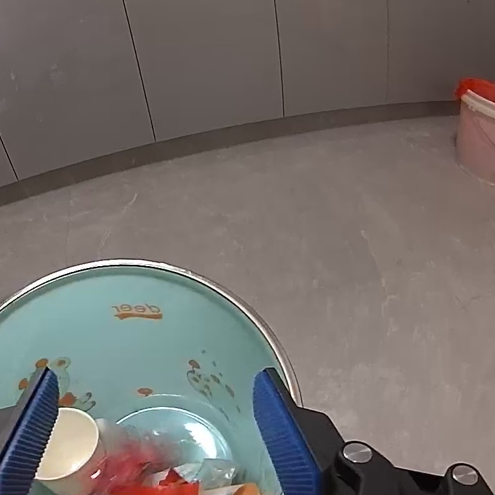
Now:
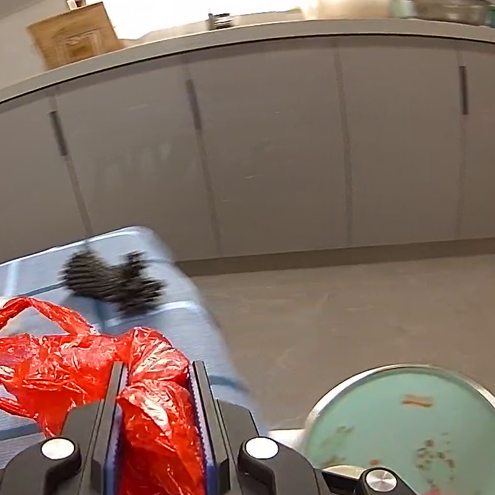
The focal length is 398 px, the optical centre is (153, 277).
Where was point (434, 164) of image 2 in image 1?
[241, 39]
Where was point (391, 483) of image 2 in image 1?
on the gripper
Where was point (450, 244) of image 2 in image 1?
[276, 123]
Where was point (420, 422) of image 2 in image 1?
[162, 339]
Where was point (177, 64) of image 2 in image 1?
out of view
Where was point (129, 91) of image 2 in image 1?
out of view
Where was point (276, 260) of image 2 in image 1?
[78, 171]
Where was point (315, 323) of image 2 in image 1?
[121, 230]
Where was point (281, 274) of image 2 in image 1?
[86, 184]
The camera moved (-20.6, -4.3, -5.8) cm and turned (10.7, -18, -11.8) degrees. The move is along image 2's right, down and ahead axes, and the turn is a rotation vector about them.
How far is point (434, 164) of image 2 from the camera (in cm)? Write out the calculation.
In image 1: (241, 39)
Lens distortion: too large to triangulate
Depth by eye ≈ 92.8 cm
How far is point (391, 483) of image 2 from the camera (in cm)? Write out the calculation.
In image 1: it moves with the camera, so can't triangulate
Depth by eye ≈ 6.1 cm
